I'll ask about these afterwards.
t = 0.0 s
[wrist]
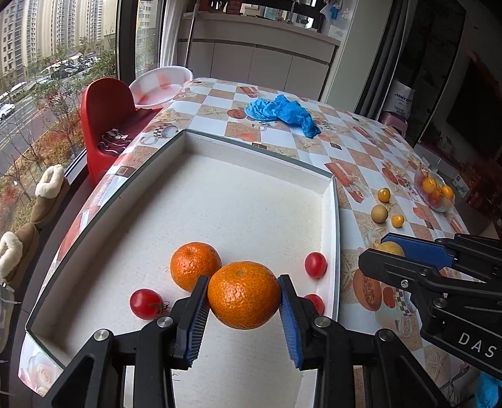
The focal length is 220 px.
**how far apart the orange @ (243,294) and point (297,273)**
113 mm.

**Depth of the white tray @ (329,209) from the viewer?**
235 mm.

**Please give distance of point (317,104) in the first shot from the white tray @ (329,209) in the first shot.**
514 mm.

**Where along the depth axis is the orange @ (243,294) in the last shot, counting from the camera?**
91 mm.

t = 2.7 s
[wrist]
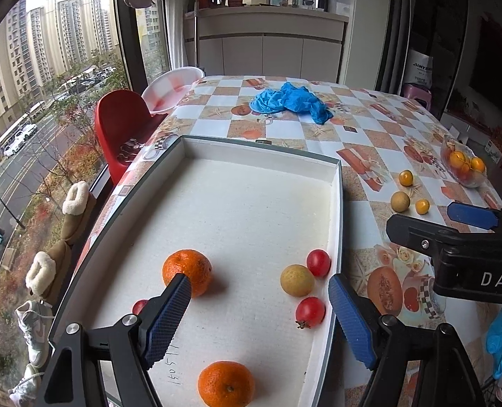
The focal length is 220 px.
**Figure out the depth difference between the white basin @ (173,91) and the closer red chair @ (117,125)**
452 mm.

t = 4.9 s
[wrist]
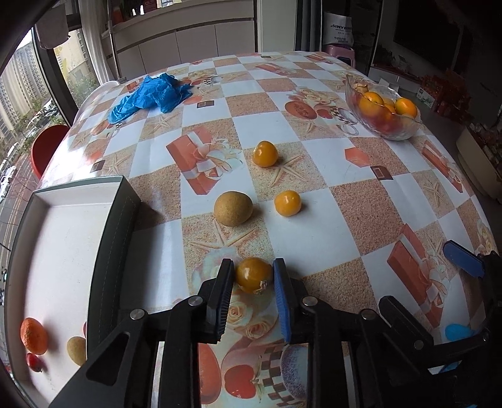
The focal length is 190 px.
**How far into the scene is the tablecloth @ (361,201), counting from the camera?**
154 mm.

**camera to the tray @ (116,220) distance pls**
119 mm.

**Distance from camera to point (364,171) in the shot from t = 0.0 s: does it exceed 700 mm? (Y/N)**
N.

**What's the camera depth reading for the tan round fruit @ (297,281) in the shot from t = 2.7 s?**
153 mm.

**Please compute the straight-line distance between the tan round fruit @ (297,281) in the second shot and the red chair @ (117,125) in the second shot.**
907 mm.

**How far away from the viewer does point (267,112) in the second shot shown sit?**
395 mm.

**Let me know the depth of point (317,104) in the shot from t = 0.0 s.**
615 mm.

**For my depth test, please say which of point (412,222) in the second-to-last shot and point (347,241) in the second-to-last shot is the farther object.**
Point (347,241) in the second-to-last shot.

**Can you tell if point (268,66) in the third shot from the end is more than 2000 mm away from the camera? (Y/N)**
N.

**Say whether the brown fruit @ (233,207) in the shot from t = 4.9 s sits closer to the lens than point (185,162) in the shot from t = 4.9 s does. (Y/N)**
Y.

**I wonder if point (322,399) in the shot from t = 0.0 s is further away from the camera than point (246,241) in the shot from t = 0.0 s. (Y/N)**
N.

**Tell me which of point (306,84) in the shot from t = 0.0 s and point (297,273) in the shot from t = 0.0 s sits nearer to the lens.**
Point (297,273) in the shot from t = 0.0 s.

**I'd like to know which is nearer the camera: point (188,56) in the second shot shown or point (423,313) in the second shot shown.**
Point (423,313) in the second shot shown.

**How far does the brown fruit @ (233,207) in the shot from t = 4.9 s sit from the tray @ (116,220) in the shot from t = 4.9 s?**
90 mm.

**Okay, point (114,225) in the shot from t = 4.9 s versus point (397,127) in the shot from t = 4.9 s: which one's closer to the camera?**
Point (114,225) in the shot from t = 4.9 s.

